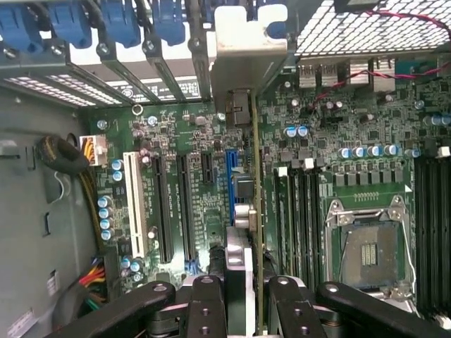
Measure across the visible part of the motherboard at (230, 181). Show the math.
Real size ≈ 27.6 cm
Edges: (97, 183), (416, 180)
Size in the image = √((416 - 97)² + (183 - 180)²) = 319 px
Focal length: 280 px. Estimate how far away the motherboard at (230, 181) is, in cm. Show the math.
Depth = focal length × real size / size in the image = 280 × 27.6 / 319 = 24.2 cm
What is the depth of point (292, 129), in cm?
22.6
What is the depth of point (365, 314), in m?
0.085
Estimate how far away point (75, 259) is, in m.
0.206
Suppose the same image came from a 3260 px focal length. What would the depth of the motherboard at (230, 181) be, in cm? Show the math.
Depth = focal length × real size / size in the image = 3260 × 27.6 / 319 = 282.1 cm
